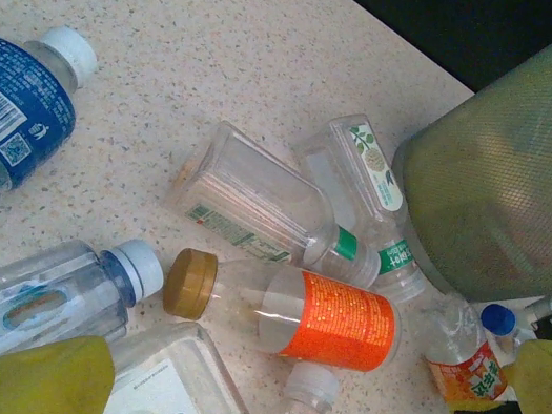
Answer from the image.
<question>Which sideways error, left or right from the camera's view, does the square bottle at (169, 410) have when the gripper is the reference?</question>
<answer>Left</answer>
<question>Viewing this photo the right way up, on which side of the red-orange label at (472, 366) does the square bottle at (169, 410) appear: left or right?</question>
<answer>Left</answer>
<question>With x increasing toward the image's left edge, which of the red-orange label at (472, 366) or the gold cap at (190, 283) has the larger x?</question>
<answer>The gold cap</answer>
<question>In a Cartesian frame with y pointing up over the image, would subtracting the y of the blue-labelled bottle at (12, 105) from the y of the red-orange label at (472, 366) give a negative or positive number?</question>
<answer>Negative</answer>
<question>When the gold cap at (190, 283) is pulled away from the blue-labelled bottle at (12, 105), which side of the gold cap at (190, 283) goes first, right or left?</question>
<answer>Right</answer>
